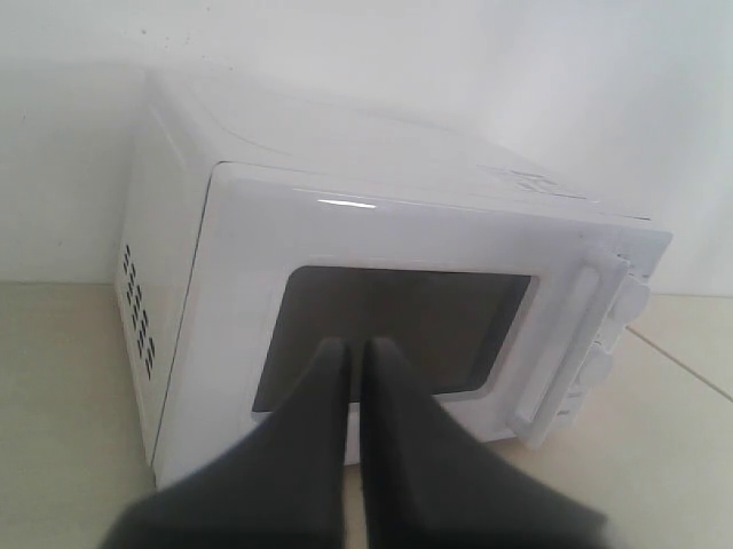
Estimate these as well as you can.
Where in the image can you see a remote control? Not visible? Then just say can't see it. can't see it
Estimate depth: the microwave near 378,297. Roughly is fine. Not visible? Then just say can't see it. Depth: 40 cm.
